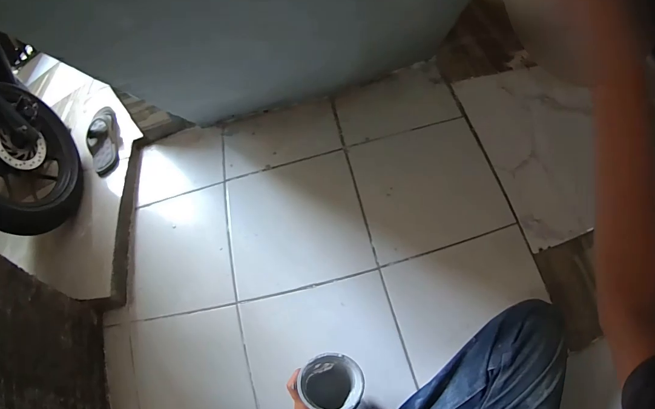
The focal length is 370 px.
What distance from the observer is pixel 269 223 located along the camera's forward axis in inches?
32.08

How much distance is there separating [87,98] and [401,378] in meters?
1.39

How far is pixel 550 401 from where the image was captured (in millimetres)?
390

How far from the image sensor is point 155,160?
3.220 feet

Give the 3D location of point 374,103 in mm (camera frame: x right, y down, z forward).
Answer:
(118, -254, 910)

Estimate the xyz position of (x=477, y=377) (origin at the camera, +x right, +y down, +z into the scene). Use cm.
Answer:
(19.4, 24.5, 44.3)

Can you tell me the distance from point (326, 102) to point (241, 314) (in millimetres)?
553

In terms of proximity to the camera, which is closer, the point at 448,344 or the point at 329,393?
the point at 329,393

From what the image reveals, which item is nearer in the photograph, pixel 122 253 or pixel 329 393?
pixel 329 393

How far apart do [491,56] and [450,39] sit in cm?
13.0

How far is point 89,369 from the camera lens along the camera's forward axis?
2.239ft

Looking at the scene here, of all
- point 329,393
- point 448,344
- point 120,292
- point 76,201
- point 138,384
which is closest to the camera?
point 329,393

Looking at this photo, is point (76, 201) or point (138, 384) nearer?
point (138, 384)

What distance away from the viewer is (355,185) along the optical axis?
2.680ft

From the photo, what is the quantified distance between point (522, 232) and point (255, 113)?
2.349 ft

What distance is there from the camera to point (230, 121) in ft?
3.17

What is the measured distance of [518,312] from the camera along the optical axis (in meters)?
0.45

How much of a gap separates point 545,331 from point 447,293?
0.26m

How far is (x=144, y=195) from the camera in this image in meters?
0.93

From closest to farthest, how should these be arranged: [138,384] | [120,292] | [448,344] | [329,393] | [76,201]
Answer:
1. [329,393]
2. [448,344]
3. [138,384]
4. [120,292]
5. [76,201]

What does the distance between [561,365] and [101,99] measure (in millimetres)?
1551

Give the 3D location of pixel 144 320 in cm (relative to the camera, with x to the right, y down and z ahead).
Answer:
(-43.5, 28.0, 77.2)

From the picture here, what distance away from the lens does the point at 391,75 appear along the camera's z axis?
96.7 cm
